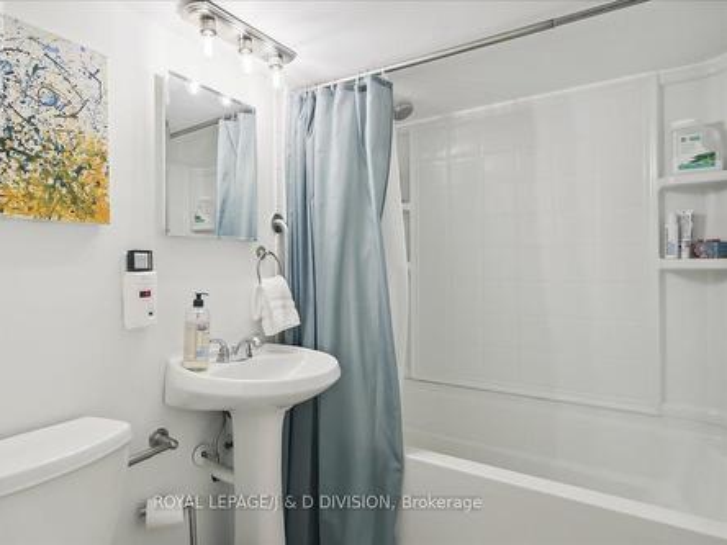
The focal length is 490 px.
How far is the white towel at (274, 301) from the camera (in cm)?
200.0
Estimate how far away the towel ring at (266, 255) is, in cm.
211.2
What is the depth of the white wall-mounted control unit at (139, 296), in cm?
154.3
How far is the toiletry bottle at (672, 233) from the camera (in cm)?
220.1
